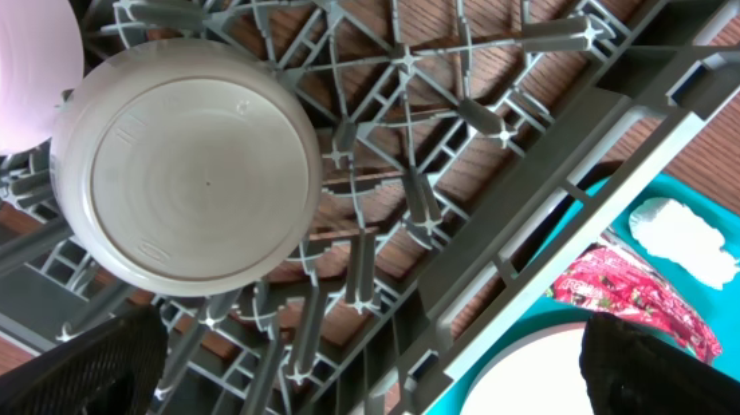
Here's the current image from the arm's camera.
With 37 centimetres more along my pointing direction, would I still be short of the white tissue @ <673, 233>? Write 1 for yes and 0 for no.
0
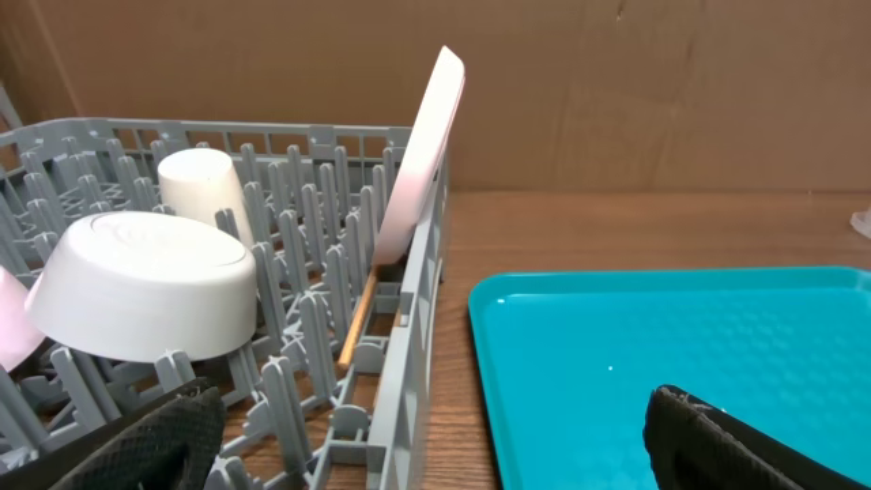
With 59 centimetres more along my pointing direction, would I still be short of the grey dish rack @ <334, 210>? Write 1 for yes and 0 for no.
0
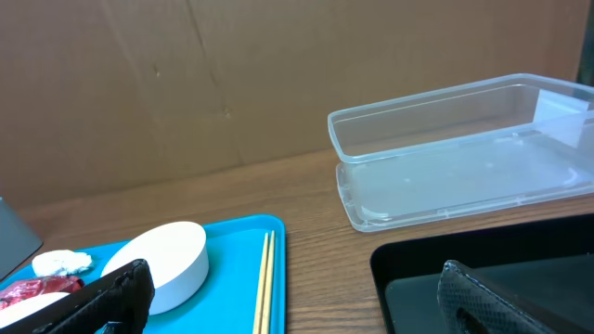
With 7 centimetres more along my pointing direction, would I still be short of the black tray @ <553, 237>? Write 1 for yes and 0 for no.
1
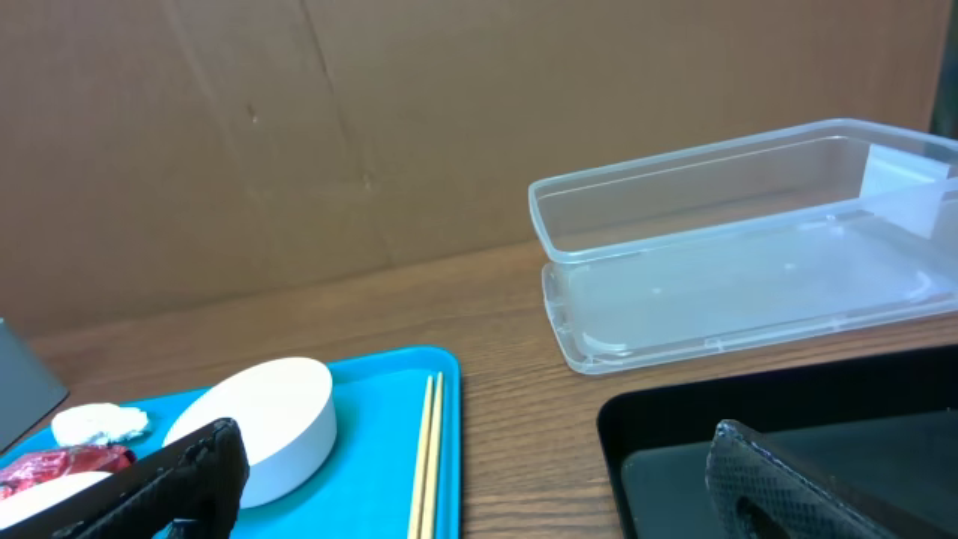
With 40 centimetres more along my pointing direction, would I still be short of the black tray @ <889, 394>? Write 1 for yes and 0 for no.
0
